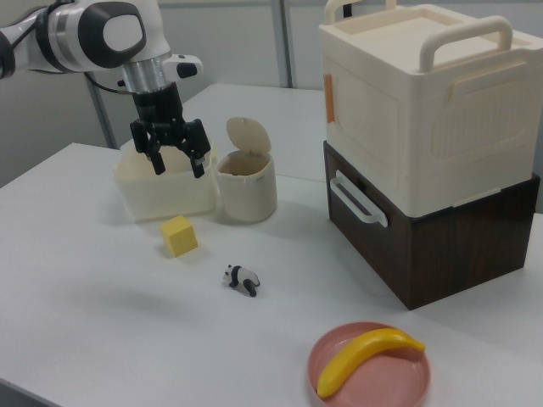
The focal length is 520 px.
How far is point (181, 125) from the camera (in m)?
0.866
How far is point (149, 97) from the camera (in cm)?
82.7
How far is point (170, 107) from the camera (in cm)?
84.6
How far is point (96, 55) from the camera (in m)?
0.709
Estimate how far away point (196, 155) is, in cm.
88.1
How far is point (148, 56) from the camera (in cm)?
79.5
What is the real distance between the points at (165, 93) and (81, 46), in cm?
16.4
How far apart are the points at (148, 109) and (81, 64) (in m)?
0.139
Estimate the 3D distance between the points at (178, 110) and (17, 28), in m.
0.260
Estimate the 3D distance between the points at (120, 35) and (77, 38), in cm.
5.9
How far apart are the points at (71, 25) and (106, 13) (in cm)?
4.9
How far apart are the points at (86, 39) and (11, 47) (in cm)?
11.6
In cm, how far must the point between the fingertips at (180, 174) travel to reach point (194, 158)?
7.0
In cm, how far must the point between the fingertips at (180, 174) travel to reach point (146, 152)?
7.2
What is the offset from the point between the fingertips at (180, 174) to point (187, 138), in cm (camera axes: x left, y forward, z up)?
-1.8, -3.7, 6.0
